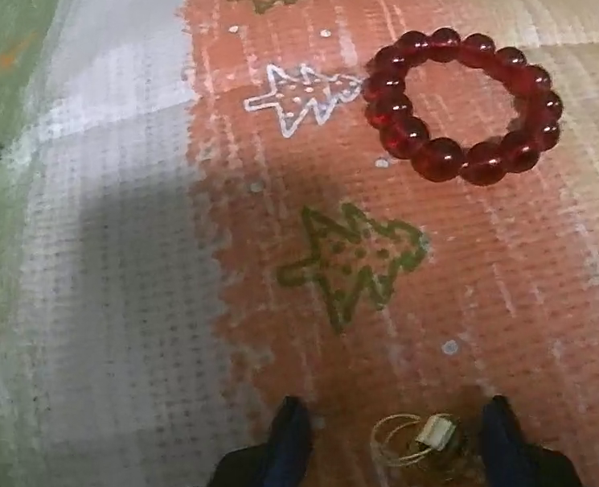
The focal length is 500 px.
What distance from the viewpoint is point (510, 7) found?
0.189 m

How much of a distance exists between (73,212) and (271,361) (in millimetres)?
89

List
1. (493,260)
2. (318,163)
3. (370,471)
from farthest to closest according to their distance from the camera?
(318,163)
(493,260)
(370,471)

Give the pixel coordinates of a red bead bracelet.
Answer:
(464, 105)

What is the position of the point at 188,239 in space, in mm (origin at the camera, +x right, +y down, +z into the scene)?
(-34, -2, 148)

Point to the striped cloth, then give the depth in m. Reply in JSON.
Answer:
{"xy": [129, 179], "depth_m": 0.162}

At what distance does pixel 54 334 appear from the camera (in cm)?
13.8

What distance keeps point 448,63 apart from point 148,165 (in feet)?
0.373

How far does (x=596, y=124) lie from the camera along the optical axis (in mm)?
153

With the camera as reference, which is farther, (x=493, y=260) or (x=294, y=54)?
(x=294, y=54)

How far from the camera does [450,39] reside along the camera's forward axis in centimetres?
17.4

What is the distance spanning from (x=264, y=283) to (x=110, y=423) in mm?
59

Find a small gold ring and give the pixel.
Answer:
(424, 443)

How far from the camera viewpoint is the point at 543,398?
0.365 feet

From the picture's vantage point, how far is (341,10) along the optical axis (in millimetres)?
194

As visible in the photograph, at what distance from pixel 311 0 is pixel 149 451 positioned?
0.603ft

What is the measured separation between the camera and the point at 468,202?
0.468 feet

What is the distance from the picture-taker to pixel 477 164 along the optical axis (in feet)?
0.468

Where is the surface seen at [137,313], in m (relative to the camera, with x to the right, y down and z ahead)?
(-0.048, 0.019, 0.138)

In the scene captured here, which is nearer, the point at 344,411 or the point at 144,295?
the point at 344,411
